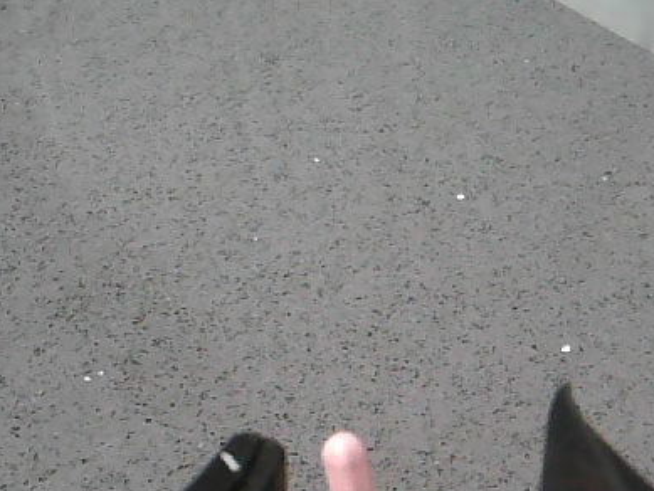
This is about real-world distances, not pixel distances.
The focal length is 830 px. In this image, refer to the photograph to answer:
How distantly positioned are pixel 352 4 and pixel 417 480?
0.436m

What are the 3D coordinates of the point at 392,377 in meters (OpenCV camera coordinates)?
(0.034, 0.068, 0.423)

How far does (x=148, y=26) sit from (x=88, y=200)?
8.06 inches

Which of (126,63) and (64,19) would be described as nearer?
(126,63)

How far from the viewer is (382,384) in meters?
0.420

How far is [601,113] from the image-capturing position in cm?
57.3

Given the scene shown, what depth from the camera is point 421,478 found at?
1.252ft

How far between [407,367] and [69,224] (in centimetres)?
22.7

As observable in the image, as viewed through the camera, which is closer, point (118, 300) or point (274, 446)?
point (274, 446)

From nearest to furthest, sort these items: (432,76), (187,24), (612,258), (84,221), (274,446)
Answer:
(274,446) < (612,258) < (84,221) < (432,76) < (187,24)

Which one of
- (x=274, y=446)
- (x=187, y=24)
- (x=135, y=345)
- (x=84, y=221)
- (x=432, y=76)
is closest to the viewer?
(x=274, y=446)

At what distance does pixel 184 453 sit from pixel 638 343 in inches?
9.45

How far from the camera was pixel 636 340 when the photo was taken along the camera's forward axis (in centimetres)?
43.2

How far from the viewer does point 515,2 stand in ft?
2.242

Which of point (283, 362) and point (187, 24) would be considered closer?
point (283, 362)

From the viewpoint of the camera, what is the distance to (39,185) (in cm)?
54.0

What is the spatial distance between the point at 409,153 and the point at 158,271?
18.2 centimetres

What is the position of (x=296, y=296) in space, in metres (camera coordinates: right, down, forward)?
(-0.017, 0.029, 0.465)

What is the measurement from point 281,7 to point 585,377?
414 mm

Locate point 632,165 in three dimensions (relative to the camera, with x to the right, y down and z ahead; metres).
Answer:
(0.201, -0.053, 0.533)

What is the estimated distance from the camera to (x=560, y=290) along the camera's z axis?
46.0 centimetres

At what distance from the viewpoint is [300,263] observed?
48.3 cm

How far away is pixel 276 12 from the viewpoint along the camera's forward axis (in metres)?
0.684
